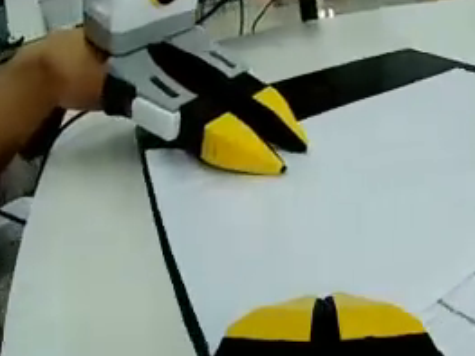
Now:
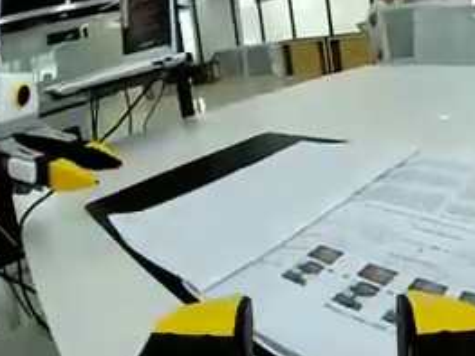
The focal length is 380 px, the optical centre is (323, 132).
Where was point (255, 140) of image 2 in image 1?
[394, 56]
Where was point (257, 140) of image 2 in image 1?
[397, 56]
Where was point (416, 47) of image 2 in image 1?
out of view
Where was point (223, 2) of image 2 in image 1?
out of view
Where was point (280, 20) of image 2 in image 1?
out of view
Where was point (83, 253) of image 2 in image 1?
[97, 207]
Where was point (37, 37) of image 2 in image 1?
out of view
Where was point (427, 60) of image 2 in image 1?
out of view
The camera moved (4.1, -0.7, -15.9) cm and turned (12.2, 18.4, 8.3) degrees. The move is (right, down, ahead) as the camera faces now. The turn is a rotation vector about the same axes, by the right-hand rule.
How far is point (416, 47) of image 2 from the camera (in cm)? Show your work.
In image 1: out of view, so can't triangulate
Depth ≈ 132.9 cm
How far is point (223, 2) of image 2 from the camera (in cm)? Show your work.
In image 1: out of view, so can't triangulate
Depth ≈ 561.0 cm
